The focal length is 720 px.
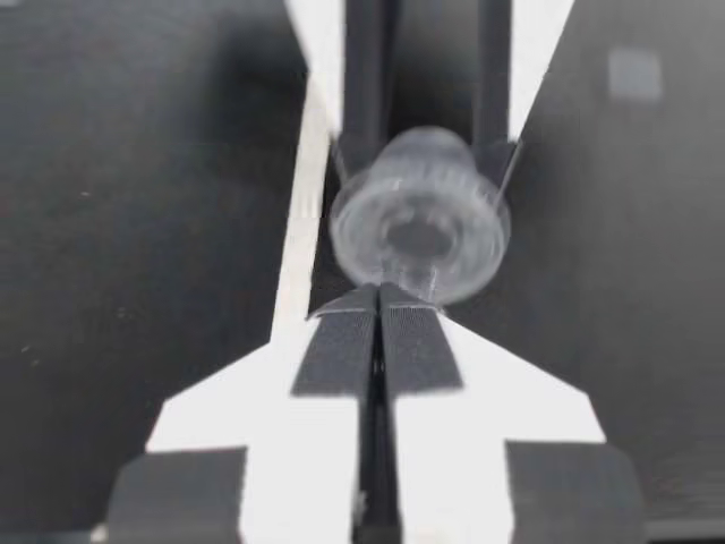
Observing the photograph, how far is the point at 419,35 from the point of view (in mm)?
241

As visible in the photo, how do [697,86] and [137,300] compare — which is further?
[697,86]

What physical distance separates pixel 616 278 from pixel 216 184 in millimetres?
121

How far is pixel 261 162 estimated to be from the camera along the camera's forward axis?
215 mm

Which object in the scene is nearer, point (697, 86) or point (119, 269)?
point (119, 269)

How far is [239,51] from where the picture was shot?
22.9cm

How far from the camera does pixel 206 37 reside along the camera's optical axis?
230 mm

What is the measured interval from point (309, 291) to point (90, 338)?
0.059 meters

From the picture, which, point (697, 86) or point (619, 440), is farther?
point (697, 86)

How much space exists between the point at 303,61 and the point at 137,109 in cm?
5.3

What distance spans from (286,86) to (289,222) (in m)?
0.047

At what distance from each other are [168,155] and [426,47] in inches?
3.59

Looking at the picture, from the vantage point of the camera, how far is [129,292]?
195mm

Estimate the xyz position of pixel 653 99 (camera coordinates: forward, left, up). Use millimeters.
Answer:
(241, -90, 57)

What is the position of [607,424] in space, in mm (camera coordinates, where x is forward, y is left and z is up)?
(198, -61, -43)

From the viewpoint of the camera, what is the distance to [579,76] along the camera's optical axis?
24.1cm

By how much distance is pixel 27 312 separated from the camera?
19.0cm

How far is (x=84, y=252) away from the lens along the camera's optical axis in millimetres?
198

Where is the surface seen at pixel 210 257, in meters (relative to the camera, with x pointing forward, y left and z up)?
(0.202, 0.049, 0.003)

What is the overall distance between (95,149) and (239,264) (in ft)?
0.184

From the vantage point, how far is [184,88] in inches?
8.72
